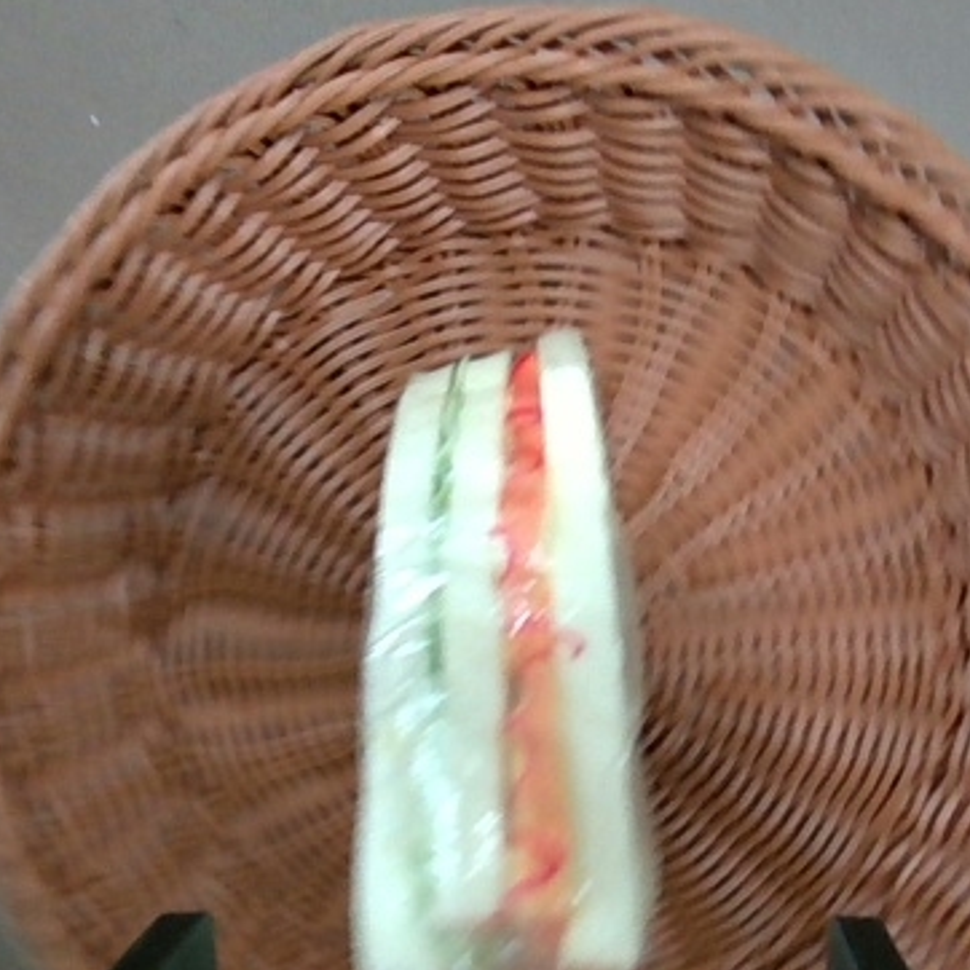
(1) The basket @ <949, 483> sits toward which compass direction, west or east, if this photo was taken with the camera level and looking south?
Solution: West
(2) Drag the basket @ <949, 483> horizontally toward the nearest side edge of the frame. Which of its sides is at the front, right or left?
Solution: Right
